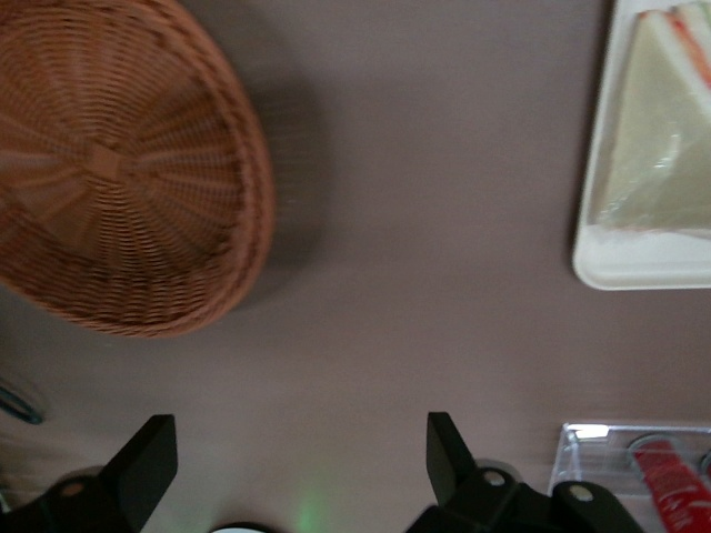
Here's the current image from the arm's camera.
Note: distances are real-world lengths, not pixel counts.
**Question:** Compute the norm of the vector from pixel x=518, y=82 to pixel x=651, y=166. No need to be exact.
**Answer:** 5 in

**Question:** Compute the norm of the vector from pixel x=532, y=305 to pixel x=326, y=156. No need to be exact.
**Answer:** 9 in

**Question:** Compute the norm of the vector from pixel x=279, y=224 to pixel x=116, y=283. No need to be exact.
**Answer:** 7 in

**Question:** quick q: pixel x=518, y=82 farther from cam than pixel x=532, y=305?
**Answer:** nope

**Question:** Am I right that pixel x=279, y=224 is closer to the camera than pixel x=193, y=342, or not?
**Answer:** yep

